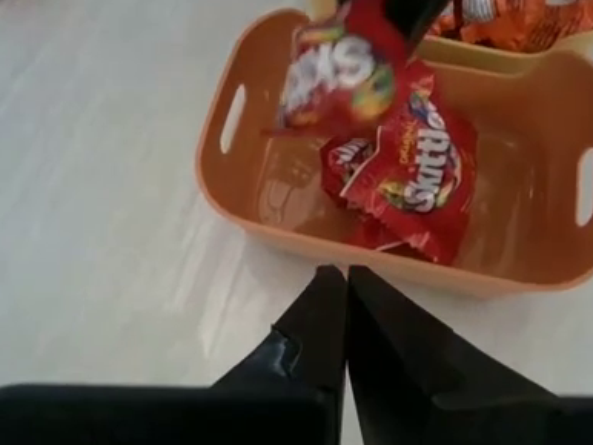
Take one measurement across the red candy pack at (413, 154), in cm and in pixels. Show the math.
Real size: about 4.8 cm
Endpoints: (377, 136), (474, 186)
Size in pixels = sqrt((474 - 377)^2 + (186 - 136)^2) = 109 px
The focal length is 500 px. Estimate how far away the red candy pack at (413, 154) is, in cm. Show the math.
Distance from the camera = focal length * real size / size in pixels = 500 * 4.8 / 109 = 22.0 cm
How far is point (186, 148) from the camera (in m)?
0.265
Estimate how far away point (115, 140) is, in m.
0.270
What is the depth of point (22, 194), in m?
0.262
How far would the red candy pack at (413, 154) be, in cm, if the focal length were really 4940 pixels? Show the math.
Distance from the camera = focal length * real size / size in pixels = 4940 * 4.8 / 109 = 217.5 cm
